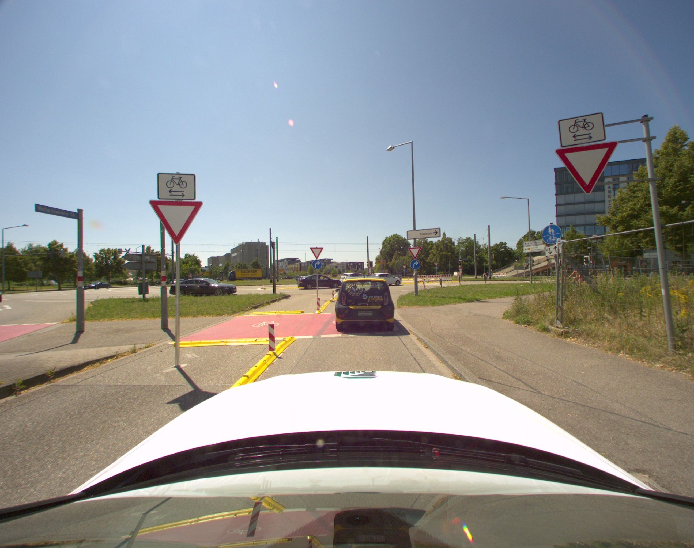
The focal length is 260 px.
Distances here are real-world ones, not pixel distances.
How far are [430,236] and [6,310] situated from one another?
24.8 meters

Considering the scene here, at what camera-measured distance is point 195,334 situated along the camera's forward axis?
6751mm

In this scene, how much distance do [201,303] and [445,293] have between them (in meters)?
14.3

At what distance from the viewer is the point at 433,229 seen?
15585 millimetres

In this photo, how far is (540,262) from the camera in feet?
246

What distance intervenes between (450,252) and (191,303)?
212 feet

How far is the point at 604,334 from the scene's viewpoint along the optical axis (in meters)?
4.60

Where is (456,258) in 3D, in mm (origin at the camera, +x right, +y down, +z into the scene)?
(27058, -3534, 67220)

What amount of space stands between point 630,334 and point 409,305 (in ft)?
26.8

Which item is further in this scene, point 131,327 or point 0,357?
point 131,327

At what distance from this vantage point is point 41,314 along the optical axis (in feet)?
40.8

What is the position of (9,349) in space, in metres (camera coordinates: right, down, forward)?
(-7.73, 1.71, 5.86)

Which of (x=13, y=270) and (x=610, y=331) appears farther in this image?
(x=13, y=270)

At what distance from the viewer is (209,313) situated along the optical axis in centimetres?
1017

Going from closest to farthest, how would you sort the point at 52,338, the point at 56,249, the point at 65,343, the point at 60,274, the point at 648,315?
1. the point at 648,315
2. the point at 65,343
3. the point at 52,338
4. the point at 56,249
5. the point at 60,274

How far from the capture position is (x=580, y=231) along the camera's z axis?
57240 millimetres

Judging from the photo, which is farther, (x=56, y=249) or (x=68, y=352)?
(x=56, y=249)

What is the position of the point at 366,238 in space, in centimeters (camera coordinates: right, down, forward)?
(303, -669, 5223)

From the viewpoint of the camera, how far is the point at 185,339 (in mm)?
5903

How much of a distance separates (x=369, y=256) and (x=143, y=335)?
46622 mm

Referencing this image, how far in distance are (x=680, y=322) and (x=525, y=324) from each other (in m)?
3.12

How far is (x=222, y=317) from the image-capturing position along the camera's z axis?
9528 millimetres

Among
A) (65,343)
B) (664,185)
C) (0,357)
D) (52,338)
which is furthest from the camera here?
(664,185)
